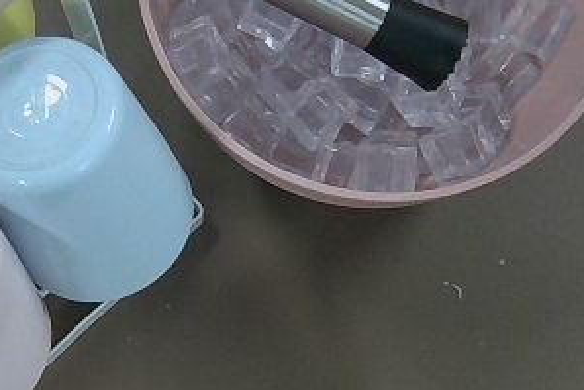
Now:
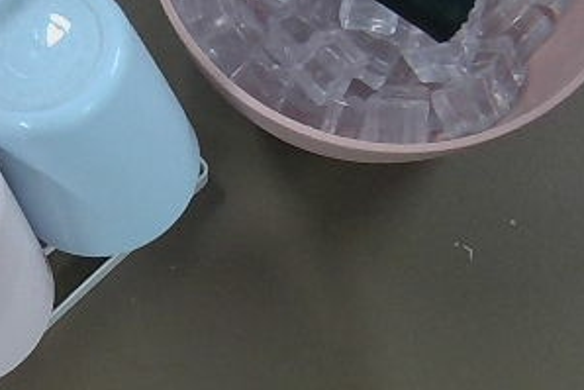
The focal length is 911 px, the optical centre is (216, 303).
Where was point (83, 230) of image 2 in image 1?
[79, 277]
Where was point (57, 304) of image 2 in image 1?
[55, 344]
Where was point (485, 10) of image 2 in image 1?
[472, 58]
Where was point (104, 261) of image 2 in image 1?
[100, 304]
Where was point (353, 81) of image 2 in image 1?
[344, 126]
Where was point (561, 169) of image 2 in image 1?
[549, 209]
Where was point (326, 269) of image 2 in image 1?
[318, 308]
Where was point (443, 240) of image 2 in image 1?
[434, 279]
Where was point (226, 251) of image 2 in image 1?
[221, 290]
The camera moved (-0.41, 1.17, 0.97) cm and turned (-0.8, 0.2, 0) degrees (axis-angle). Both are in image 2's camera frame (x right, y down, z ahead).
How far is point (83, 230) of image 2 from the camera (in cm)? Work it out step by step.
Same point in image 1: (79, 277)
Lens distortion: small
With the camera's turn undone = (79, 277) rotated by (0.8, -0.2, 0) degrees = (76, 264)
Disparity in y = 264 - 230 = 34 px
Pixels from centre = 264 - 303 = -39 px
Depth = (focal length * move down - pixels from centre * move ahead) / disparity = (911 * 1.17 - (-39) * 0.97) / 34 = (1065.87 - (-37.83)) / 34 = 1103.7 / 34 = 32.5 cm
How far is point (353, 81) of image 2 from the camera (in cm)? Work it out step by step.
Same point in image 1: (344, 126)
Lens distortion: small
With the camera's turn undone = (344, 126) rotated by (0.8, -0.2, 0) degrees = (341, 113)
Disparity in y = 113 - 81 = 32 px
Pixels from centre = 113 - 303 = -190 px
Depth = (focal length * move down - pixels from centre * move ahead) / disparity = (911 * 1.17 - (-190) * 0.97) / 32 = (1065.87 - (-184.3)) / 32 = 1250.17 / 32 = 39.1 cm
